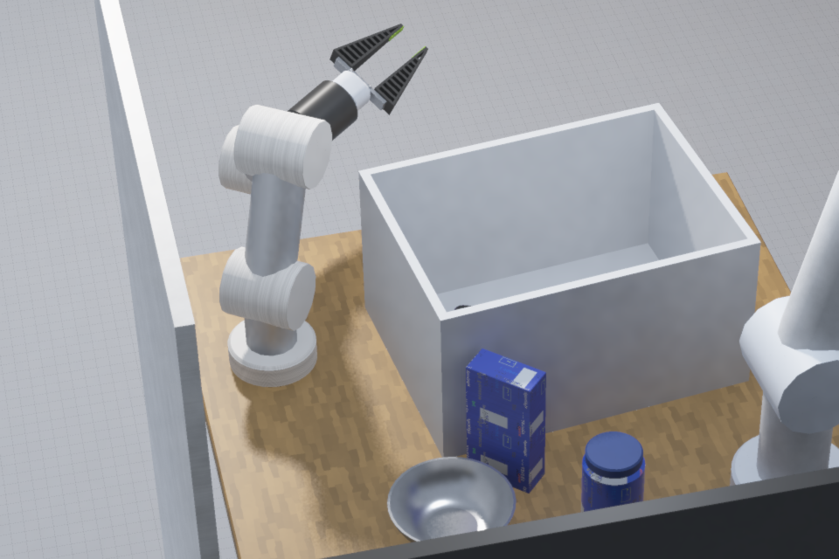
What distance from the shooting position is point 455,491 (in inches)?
113.68

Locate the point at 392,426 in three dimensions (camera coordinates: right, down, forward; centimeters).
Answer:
(-3.2, 17.9, 299.2)

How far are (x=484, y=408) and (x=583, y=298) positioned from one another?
172 millimetres

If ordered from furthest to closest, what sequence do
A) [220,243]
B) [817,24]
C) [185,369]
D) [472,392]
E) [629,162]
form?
[817,24] > [220,243] > [629,162] > [472,392] > [185,369]

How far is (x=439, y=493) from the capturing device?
288.6 centimetres

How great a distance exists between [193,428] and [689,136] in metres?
2.584

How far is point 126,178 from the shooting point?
2.898m

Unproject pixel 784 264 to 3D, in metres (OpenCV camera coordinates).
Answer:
(0.680, -0.029, 4.594)

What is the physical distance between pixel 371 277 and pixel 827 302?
25.74 inches

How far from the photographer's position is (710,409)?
3.004 metres

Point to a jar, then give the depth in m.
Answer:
[612,472], 2.761 m

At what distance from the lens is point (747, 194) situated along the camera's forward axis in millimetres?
4758

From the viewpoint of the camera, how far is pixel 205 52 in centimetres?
516.8

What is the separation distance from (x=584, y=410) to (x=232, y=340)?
17.66 inches

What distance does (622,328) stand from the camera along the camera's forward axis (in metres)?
2.911

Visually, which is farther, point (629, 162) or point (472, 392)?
point (629, 162)

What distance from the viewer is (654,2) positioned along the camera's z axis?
527.7 cm

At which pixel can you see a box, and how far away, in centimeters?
(507, 417), 284.0 centimeters

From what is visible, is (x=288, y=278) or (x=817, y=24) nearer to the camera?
(x=288, y=278)
